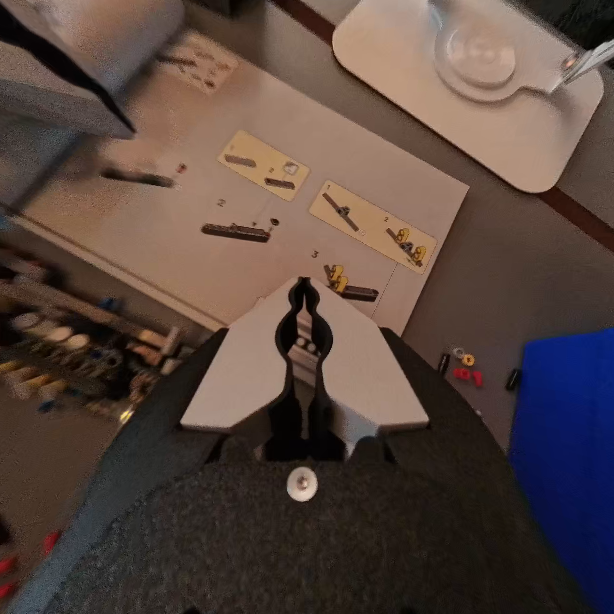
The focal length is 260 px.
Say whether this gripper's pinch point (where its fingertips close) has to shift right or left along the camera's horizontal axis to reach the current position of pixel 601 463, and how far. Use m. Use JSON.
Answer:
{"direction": "right", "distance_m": 0.145}

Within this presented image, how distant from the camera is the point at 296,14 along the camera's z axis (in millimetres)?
219

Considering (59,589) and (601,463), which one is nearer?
(59,589)

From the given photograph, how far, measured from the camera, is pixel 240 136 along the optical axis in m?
0.19

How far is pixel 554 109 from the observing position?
230 mm

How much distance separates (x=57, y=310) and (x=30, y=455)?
3.27 inches

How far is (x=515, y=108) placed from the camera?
225mm

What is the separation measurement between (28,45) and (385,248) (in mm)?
215

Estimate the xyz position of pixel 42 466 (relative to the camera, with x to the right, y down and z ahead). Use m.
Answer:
(-0.149, 0.090, 0.145)

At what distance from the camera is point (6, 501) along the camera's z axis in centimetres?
14.1

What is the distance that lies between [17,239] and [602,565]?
35.5 cm

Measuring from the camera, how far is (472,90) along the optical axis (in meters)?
0.22

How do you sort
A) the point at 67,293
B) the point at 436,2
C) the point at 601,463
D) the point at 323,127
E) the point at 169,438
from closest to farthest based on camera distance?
the point at 169,438 → the point at 601,463 → the point at 67,293 → the point at 323,127 → the point at 436,2

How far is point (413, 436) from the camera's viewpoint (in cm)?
6.2

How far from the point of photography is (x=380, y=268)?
188 millimetres

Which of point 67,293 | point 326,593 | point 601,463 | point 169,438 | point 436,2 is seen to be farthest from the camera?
point 436,2

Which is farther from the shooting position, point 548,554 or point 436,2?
point 436,2

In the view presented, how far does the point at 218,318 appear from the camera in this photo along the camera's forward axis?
0.17 meters

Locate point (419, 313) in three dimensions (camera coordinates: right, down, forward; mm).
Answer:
(82, 5, 188)

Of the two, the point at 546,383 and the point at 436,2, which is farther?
the point at 436,2

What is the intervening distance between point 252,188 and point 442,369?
0.18 meters

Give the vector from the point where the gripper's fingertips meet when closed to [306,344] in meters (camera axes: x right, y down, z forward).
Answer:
(0.000, 0.040, 0.020)

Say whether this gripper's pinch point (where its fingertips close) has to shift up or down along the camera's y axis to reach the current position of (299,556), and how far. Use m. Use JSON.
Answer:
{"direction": "down", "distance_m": 0.055}

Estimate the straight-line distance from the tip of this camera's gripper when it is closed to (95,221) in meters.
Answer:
0.14

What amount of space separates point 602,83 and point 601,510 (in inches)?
13.99

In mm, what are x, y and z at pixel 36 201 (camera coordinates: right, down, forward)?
(-175, -68, 166)
